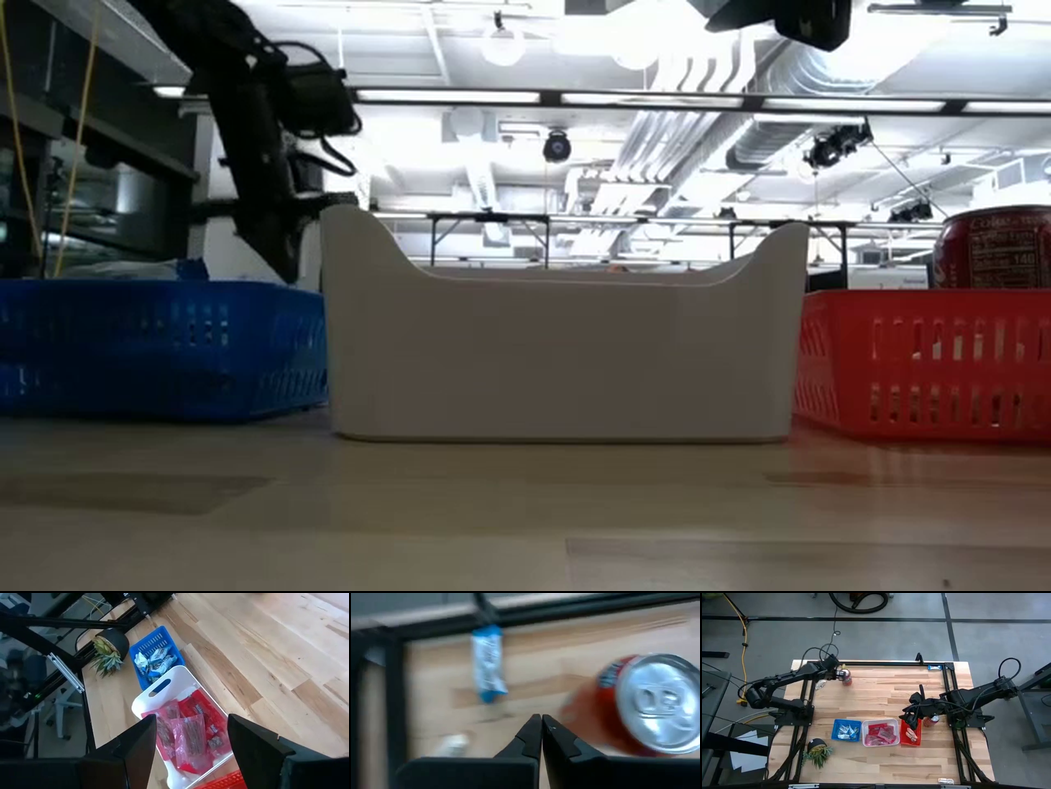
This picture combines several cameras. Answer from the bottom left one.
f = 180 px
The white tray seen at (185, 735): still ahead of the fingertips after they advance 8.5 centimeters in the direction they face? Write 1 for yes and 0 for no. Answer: 1
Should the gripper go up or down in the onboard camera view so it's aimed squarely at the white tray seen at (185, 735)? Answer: down
